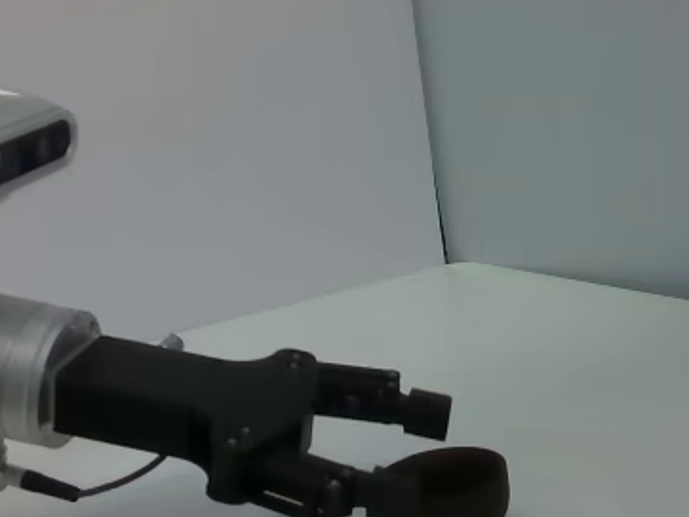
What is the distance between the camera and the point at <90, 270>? 869 millimetres from the camera.
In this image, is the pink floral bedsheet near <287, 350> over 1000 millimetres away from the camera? I can't find the pink floral bedsheet in this picture.
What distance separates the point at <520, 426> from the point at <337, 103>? About 435 millimetres.
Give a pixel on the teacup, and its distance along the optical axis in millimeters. <450, 498>, 433 millimetres
